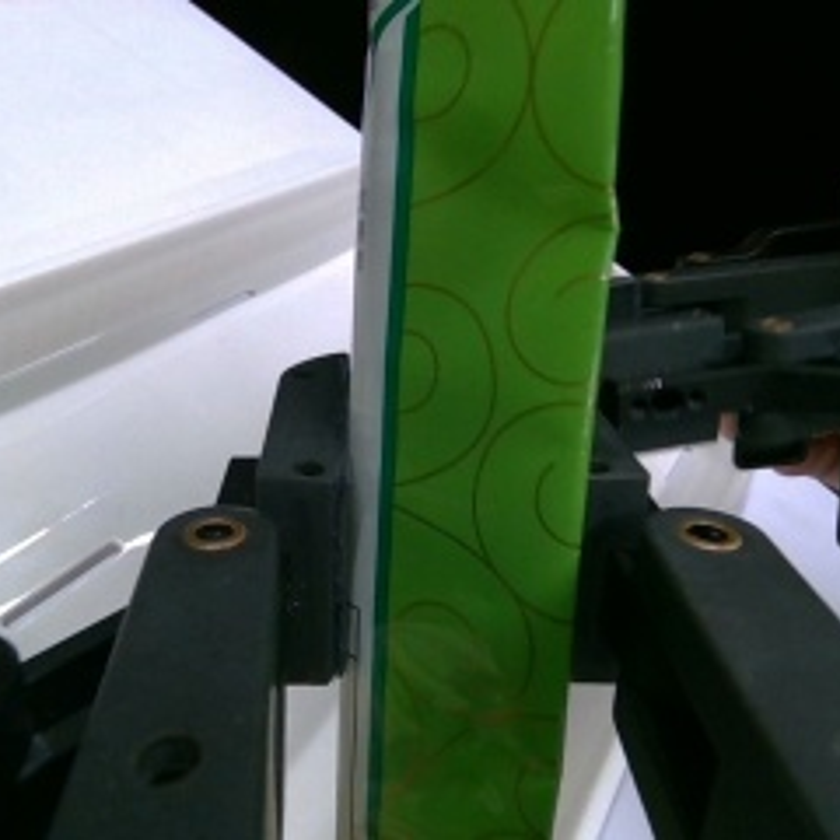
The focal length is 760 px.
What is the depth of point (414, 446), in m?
0.075
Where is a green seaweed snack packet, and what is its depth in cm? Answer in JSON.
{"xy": [491, 96], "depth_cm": 6.8}
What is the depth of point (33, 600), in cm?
19.2
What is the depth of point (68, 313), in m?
0.238
